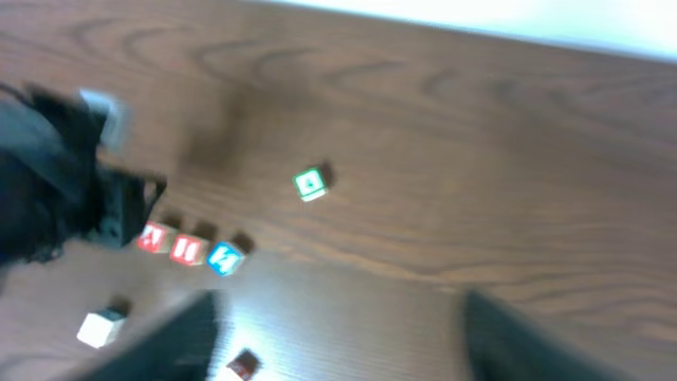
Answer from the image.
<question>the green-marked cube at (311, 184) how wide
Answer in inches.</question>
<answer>About 1.3 inches.</answer>
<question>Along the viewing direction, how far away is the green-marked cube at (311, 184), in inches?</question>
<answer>About 16.4 inches.</answer>
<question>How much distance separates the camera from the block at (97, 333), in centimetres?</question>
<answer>About 40.2 centimetres.</answer>
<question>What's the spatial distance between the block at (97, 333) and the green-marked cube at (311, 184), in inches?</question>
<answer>About 12.1 inches.</answer>
